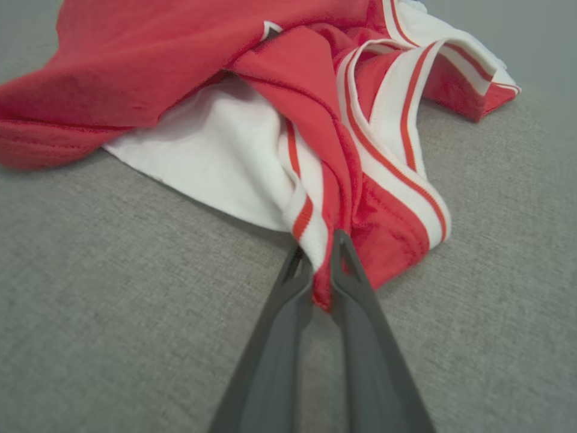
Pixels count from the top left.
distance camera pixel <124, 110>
13.8 cm

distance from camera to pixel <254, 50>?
13.4 cm

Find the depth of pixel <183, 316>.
10.5 cm

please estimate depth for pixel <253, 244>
12.0 cm

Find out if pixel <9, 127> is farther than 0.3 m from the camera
no

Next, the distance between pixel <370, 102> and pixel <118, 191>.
12.6 cm

